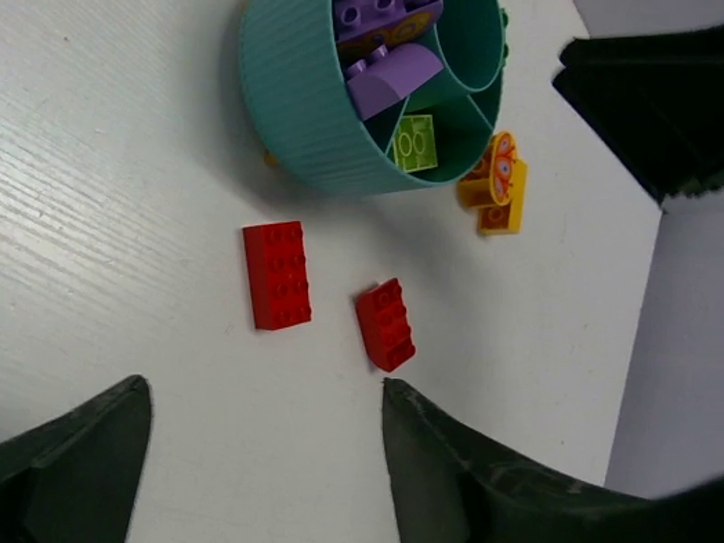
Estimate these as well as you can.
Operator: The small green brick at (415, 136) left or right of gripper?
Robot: right
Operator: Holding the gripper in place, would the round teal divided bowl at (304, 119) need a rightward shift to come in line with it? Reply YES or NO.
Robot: NO
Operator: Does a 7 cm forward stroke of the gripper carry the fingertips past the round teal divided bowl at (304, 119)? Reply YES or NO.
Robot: NO
